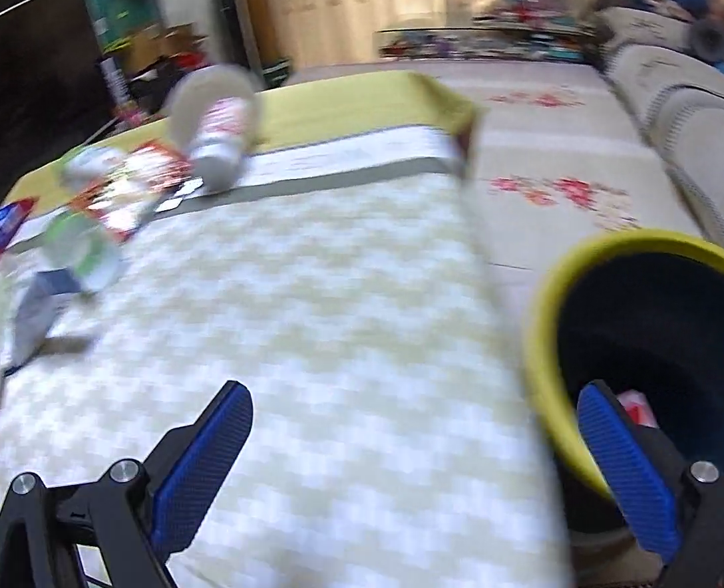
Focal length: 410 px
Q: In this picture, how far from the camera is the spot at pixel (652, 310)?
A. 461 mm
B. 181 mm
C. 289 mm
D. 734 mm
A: C. 289 mm
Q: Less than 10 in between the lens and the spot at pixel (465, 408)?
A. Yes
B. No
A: A. Yes
